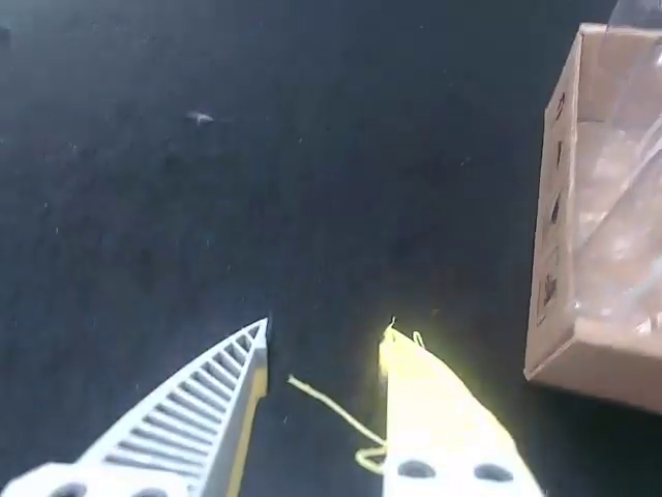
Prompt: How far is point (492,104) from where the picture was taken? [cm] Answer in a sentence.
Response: The z-distance from the camera to point (492,104) is 24.7 centimetres.

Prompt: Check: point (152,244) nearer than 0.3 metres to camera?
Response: Yes.

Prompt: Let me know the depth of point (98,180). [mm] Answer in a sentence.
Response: The distance between the lens and point (98,180) is 244 millimetres.

